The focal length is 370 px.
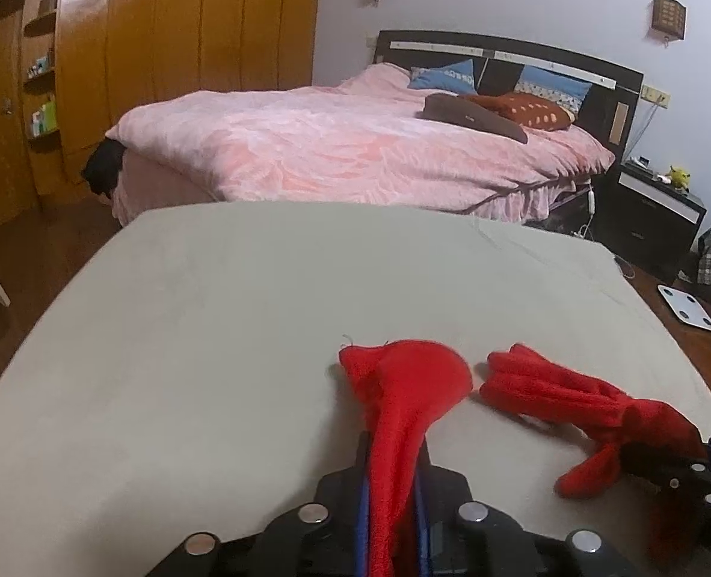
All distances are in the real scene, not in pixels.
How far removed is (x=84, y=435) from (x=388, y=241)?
0.283 meters

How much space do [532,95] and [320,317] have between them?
1.960 metres

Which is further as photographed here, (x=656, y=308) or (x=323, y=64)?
(x=323, y=64)

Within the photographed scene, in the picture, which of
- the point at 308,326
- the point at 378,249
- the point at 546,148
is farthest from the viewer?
the point at 546,148

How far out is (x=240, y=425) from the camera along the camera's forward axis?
16.8 cm

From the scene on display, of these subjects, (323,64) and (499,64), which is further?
(323,64)

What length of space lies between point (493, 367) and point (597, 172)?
69.09 inches

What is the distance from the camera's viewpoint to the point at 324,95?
1546 mm

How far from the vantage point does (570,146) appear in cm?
119.3

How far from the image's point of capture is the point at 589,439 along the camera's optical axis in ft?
0.530

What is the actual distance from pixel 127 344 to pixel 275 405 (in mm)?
121

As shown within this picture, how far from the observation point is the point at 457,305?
257mm

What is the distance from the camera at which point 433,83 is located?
1949 millimetres

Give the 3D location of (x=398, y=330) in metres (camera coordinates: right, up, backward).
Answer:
(0.027, -0.026, -0.232)

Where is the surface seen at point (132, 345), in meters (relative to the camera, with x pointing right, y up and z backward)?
(-0.150, -0.032, -0.212)

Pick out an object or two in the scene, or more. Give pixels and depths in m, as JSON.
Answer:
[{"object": "grey table", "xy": [210, 329], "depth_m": 0.228}]

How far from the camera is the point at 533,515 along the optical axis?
12.7 centimetres

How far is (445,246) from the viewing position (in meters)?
0.331
